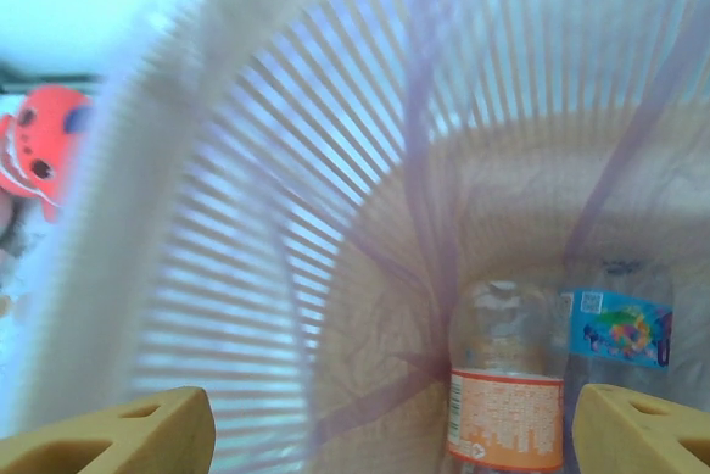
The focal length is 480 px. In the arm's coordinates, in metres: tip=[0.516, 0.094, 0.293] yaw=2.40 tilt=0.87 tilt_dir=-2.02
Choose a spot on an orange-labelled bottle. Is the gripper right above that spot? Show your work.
Orange-labelled bottle: at (506, 420)
Where the gripper would land: (497, 412)
Gap right in the image: about 0.003 m
Gap up in the image: about -0.004 m
Image right, in the arm's axes = (cos(yaw), sin(yaw)) = (cos(2.40), sin(2.40)) = (-0.737, 0.675)
Image up, in the arm's axes = (-sin(yaw), cos(yaw)) = (-0.675, -0.737)
Move = gap right * image right + gap up * image up = 0.003 * (-0.737, 0.675) + (-0.004) * (-0.675, -0.737) = (0.000, 0.005) m
New position = tip + move = (0.516, 0.094) + (0.000, 0.005) = (0.516, 0.099) m
Length of the move = sqrt(0.000^2 + 0.005^2) = 0.005 m
Lined up (within 0.02 m)? 0.005 < 0.02, so yes
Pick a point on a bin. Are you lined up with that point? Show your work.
Bin: at (306, 250)
Where the gripper would land: (497, 412)
Gap right in the image: about -0.044 m
Gap up in the image: about 0.051 m
Image right, in the arm's axes = (cos(yaw), sin(yaw)) = (cos(2.40), sin(2.40)) = (-0.737, 0.675)
Image up, in the arm's axes = (-sin(yaw), cos(yaw)) = (-0.675, -0.737)
Move = gap right * image right + gap up * image up = -0.044 * (-0.737, 0.675) + 0.051 * (-0.675, -0.737) = (-0.002, -0.067) m
New position = tip + move = (0.516, 0.094) + (-0.002, -0.067) = (0.514, 0.027) m
Length of the move = sqrt((-0.002)^2 + (-0.067)^2) = 0.067 m
Lined up (within 0.02 m)? 0.067 >= 0.02, so no
